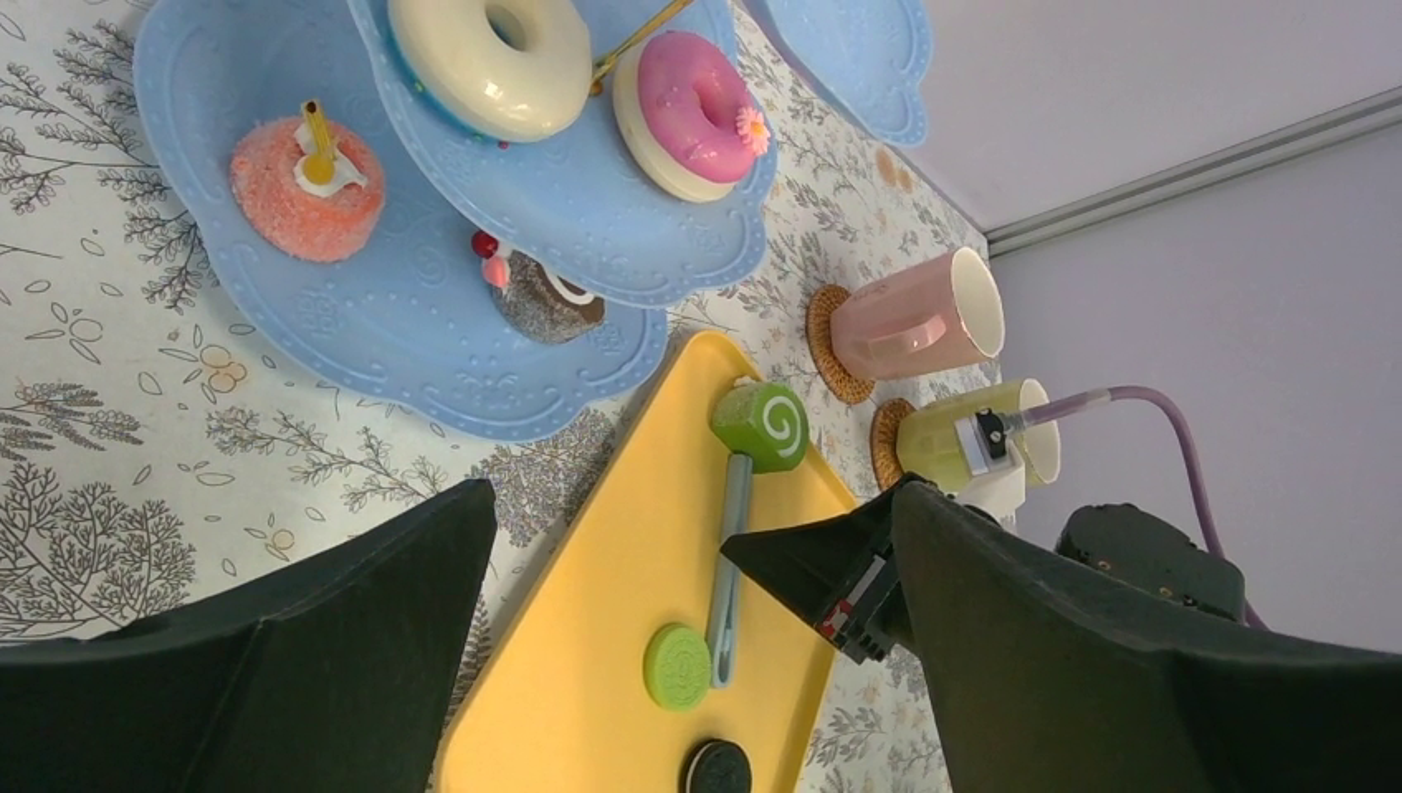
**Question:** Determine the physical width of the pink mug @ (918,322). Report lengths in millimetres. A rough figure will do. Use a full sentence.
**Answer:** From the image, the width of the pink mug @ (918,322) is estimated at 76 millimetres.

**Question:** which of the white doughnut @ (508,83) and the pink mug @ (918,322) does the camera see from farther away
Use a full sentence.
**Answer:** Comparing the pink mug @ (918,322) and the white doughnut @ (508,83), the more distant object is the pink mug.

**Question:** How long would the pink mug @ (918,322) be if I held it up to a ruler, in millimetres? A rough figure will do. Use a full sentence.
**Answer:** The real-world length of the pink mug @ (918,322) comes to approximately 125 millimetres.

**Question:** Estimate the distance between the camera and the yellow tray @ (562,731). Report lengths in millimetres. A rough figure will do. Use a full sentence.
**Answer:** As far as I can tell, the yellow tray @ (562,731) is 335 millimetres from the camera.

